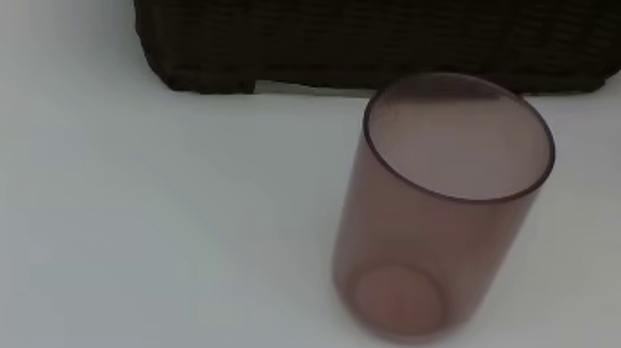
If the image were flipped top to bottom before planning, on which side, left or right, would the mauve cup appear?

right

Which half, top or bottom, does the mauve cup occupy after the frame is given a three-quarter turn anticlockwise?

bottom

